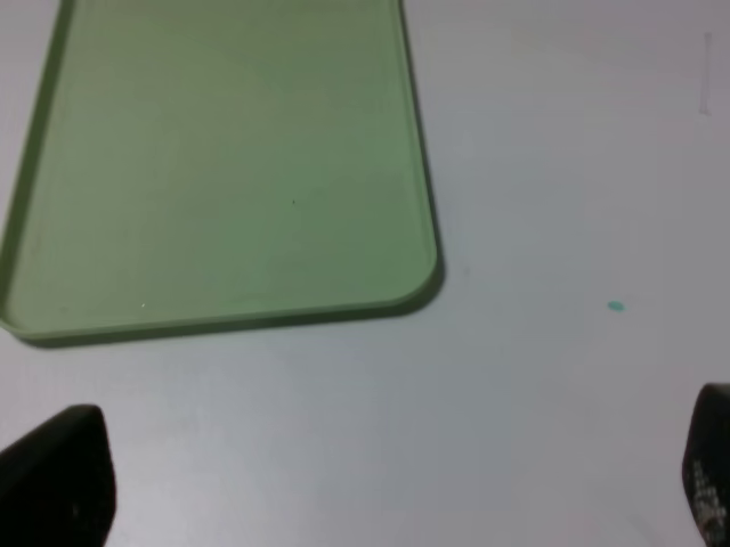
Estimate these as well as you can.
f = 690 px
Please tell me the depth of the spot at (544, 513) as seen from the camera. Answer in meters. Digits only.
0.336
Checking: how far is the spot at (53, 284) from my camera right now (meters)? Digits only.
0.422
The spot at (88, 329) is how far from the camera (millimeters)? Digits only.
395
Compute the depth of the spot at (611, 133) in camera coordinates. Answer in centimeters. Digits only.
46.6
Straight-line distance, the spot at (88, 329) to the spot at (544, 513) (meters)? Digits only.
0.263
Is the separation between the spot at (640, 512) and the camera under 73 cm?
yes
